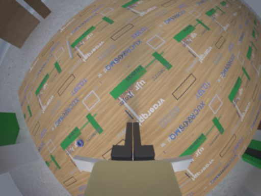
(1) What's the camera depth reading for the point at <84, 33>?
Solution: 7.9 inches.
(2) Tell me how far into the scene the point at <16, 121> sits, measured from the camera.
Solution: 40.2 inches.
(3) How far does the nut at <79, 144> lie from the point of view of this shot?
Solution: 6.6 inches.
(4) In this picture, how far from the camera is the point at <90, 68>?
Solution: 7.3 inches.
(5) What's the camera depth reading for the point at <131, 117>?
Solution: 6.5 inches.
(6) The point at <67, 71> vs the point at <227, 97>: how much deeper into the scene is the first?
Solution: 1.9 inches.
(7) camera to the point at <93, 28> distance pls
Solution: 7.8 inches.
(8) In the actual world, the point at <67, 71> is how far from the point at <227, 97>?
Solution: 12.9 inches.
